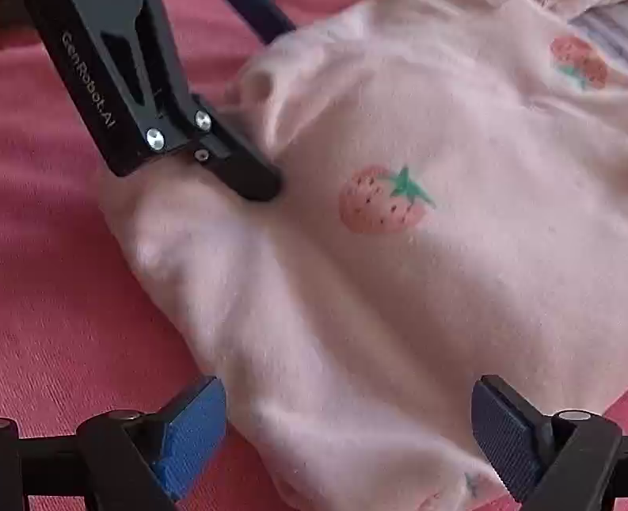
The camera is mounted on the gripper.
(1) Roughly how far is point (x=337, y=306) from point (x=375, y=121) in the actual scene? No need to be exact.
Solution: 8 centimetres.
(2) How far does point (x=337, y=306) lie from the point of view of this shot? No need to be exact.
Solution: 20 centimetres.
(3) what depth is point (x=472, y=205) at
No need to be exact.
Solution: 21 centimetres.
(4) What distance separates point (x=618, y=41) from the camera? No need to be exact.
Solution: 35 centimetres.
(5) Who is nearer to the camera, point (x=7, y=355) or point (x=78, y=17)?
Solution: Point (x=78, y=17).
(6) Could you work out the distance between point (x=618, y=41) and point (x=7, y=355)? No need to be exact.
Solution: 40 centimetres.
